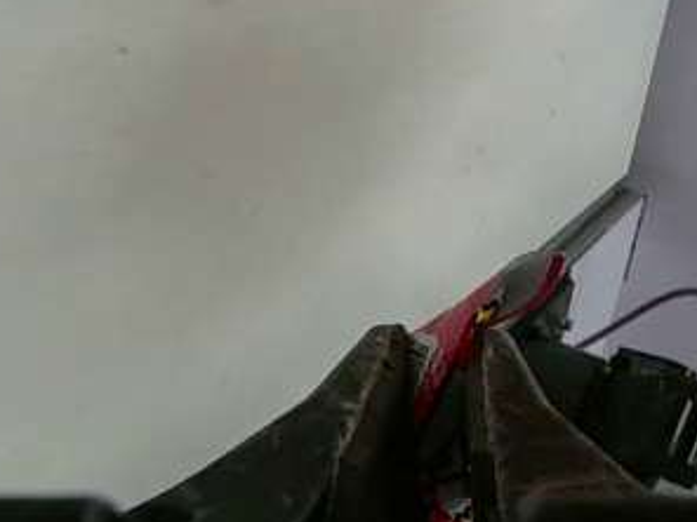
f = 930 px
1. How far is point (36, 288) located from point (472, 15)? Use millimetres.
248 millimetres
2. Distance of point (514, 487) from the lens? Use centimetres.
8.2 centimetres
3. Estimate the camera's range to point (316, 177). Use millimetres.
355 millimetres
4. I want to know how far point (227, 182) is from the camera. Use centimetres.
30.9 centimetres
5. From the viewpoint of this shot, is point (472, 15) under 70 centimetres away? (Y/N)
Y
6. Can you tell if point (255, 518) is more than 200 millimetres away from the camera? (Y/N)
N
